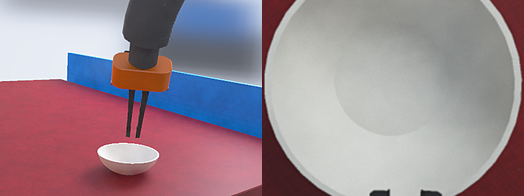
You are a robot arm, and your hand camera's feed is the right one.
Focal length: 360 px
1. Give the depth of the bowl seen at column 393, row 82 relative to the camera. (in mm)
roughly 202 mm
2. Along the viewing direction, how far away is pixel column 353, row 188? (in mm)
roughly 185 mm
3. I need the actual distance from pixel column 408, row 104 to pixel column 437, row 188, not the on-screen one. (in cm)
roughly 4.8 cm
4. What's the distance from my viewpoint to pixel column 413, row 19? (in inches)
roughly 7.6 in
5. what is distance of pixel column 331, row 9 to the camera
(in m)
roughly 0.180 m
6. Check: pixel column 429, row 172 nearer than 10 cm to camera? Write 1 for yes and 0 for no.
0
